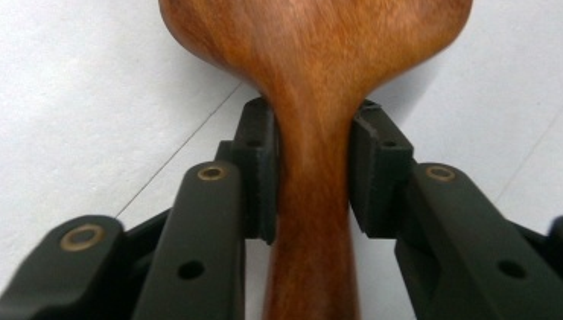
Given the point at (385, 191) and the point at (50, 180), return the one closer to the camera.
I'd say the point at (385, 191).
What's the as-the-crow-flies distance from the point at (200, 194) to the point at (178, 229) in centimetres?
About 1.1 centimetres apart.
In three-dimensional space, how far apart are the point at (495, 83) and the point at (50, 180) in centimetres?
Around 15.3 centimetres.
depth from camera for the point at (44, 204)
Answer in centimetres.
Looks like 10.3 centimetres.
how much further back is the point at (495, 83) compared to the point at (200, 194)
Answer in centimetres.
The point at (495, 83) sits 4.8 centimetres further back.
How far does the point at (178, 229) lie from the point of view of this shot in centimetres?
5.8 centimetres or so.
